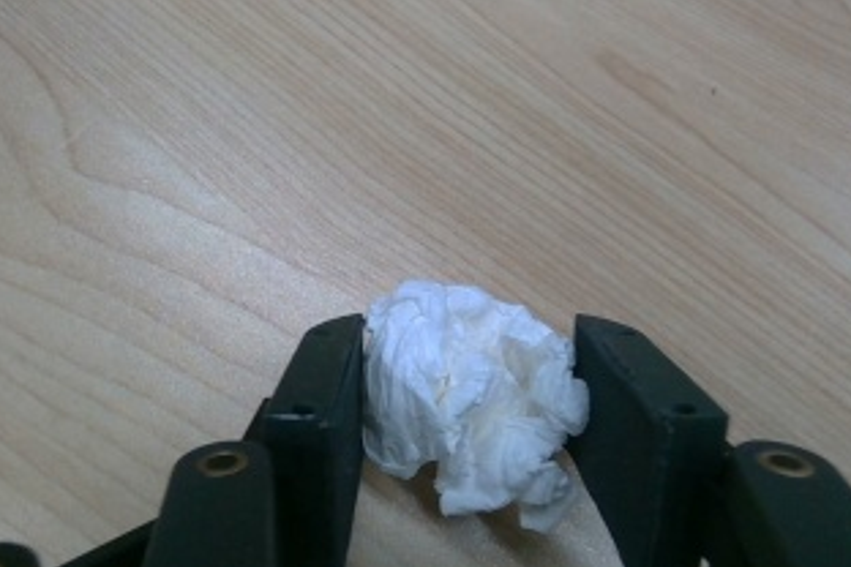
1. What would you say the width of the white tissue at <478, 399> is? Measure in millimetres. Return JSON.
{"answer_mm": 32}
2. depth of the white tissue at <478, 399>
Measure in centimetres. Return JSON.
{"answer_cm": 8.4}
